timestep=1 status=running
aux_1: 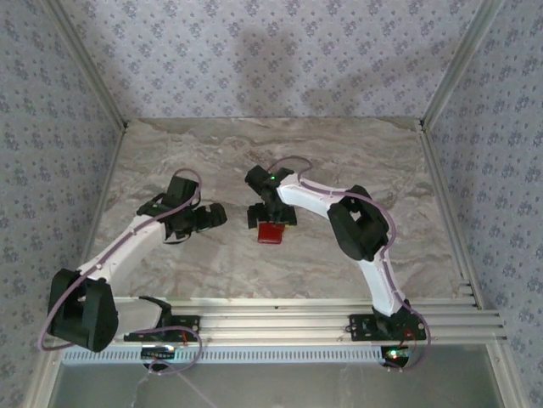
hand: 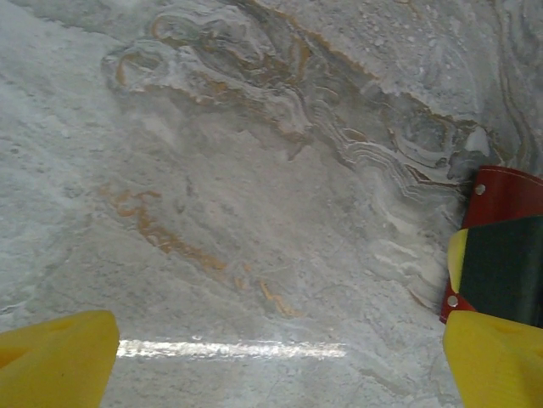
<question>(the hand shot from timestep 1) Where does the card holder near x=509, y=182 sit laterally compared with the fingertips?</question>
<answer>The arm's lateral step to align the jaws with the card holder near x=509, y=182 is 14.0 cm right.</answer>
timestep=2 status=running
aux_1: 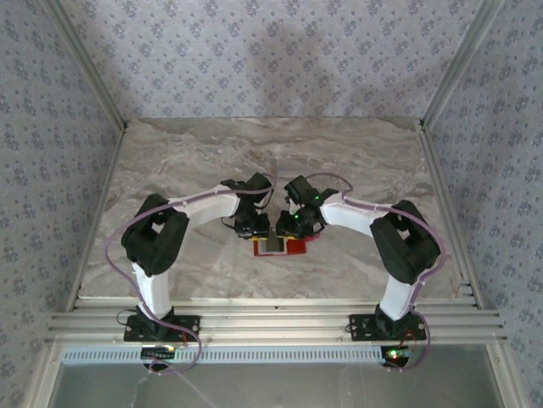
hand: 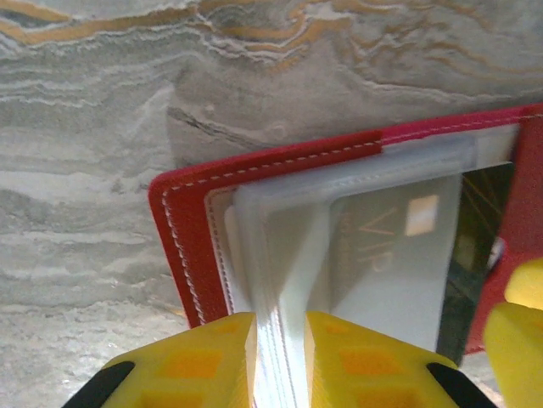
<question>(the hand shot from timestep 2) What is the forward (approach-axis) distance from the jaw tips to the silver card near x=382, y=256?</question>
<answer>The approach depth from the fingertips to the silver card near x=382, y=256 is about 0.6 cm.</answer>
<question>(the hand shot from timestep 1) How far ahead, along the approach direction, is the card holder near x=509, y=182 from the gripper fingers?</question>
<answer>Looking down the gripper's axis, the fingertips are behind the card holder near x=509, y=182 by 11.9 cm.</answer>
